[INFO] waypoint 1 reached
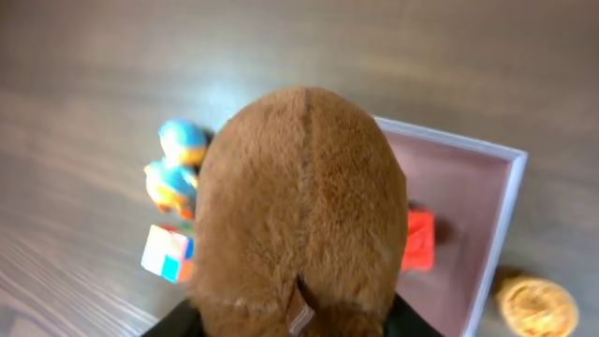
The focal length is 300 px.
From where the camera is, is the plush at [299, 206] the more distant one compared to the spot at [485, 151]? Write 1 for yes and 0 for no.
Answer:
0
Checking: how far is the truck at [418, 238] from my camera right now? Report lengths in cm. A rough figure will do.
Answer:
Estimated at 24 cm.
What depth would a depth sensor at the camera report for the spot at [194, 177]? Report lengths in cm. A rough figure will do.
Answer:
Approximately 37 cm.
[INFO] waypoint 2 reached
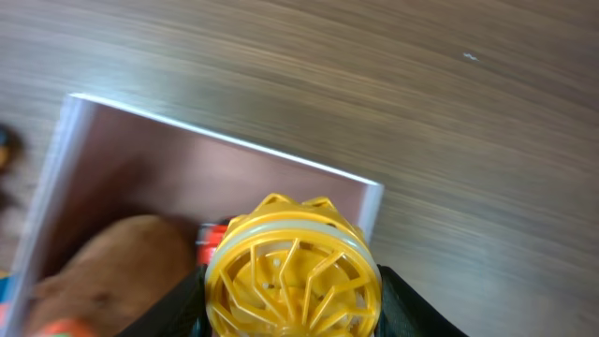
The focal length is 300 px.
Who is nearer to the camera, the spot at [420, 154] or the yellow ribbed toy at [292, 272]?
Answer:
That would be the yellow ribbed toy at [292, 272].
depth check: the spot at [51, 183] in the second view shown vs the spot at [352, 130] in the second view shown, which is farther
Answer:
It's the spot at [352, 130] in the second view shown.
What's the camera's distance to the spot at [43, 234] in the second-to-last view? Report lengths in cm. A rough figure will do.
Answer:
Depth: 46 cm.
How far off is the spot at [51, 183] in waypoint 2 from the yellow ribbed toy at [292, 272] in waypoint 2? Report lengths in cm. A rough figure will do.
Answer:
I'd say 17 cm.
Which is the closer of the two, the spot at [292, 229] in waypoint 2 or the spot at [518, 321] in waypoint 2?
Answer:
The spot at [292, 229] in waypoint 2 is nearer.
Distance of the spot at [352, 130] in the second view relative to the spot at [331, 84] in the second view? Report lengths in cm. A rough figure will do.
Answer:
About 5 cm.
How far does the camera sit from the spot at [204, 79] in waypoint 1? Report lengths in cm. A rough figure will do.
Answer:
About 41 cm from the camera.
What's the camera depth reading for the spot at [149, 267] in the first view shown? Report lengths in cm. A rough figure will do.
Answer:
Somewhere near 34 cm.
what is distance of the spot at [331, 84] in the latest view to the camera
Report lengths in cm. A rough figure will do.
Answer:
I'd say 28 cm.
